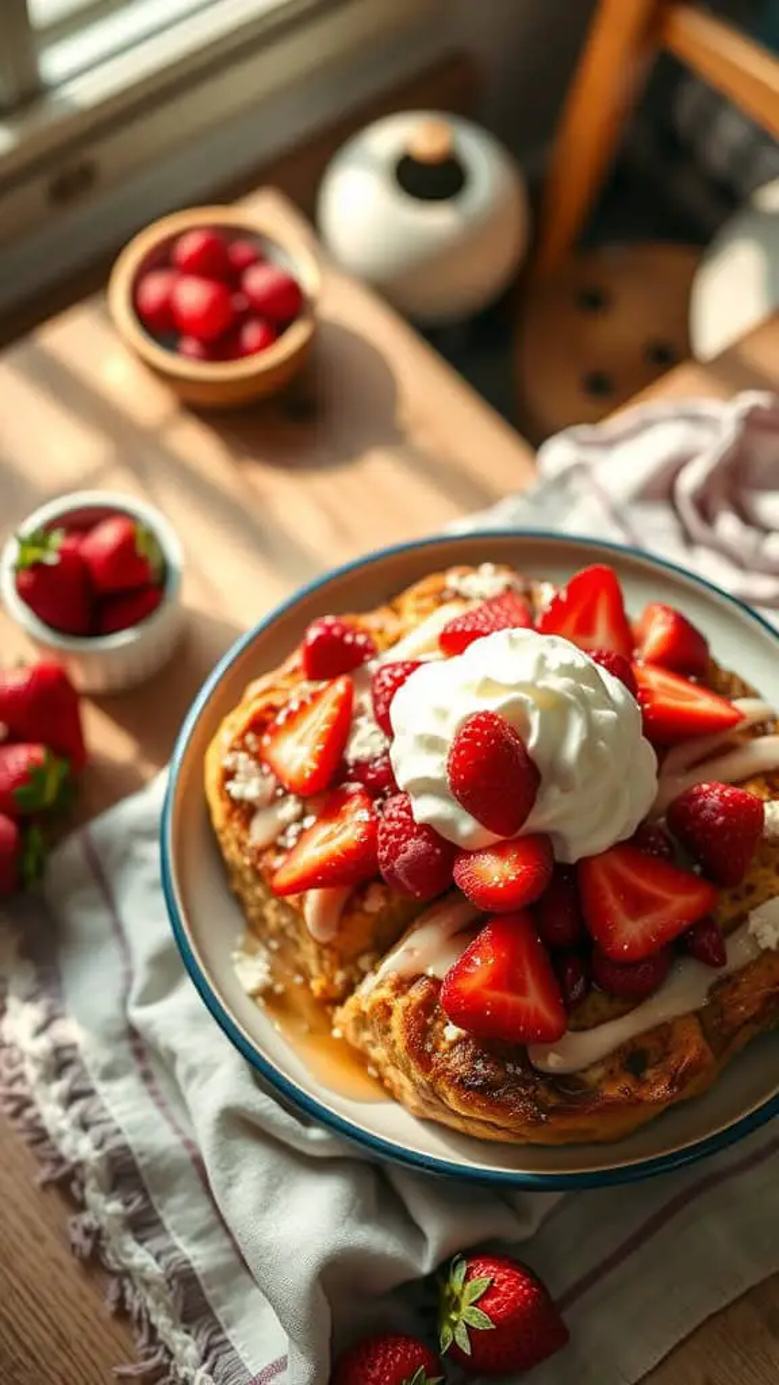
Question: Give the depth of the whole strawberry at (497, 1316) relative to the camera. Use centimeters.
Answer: 78.6 cm

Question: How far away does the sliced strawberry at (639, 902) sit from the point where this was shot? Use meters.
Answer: 0.778 m

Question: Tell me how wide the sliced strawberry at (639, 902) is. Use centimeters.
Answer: 3.7 cm

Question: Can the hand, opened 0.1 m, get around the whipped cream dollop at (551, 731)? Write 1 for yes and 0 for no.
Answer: 1

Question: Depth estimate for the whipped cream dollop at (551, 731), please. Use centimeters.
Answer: 77.5 cm

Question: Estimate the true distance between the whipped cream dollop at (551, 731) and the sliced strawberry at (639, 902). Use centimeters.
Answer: 6.7 cm

